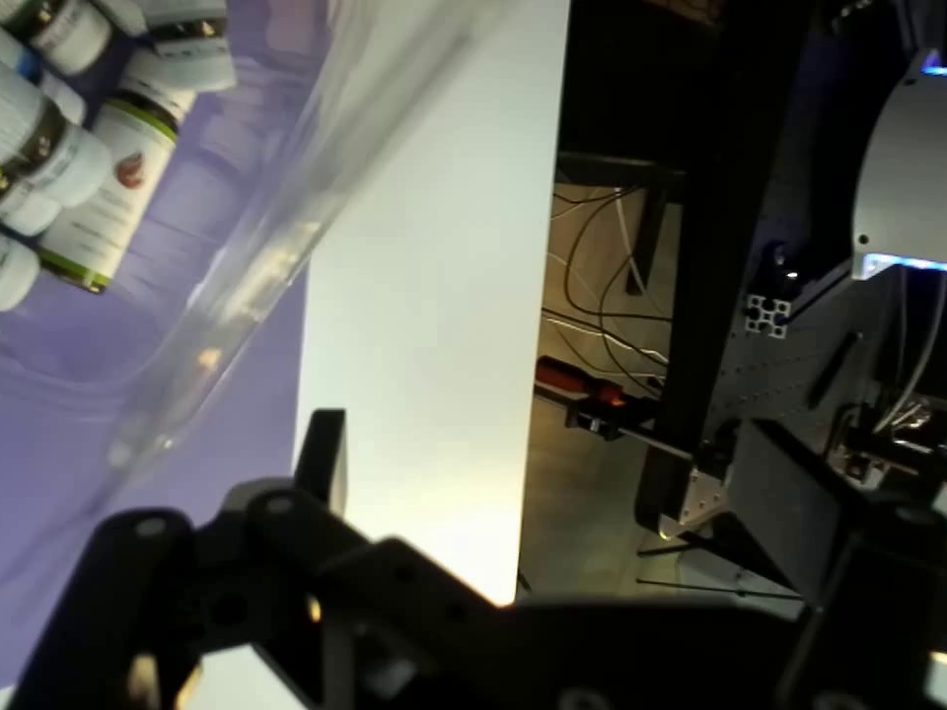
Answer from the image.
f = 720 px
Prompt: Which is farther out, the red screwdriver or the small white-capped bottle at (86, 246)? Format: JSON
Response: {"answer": "red screwdriver"}

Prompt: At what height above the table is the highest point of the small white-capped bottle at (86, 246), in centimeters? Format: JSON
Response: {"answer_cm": 2.1}

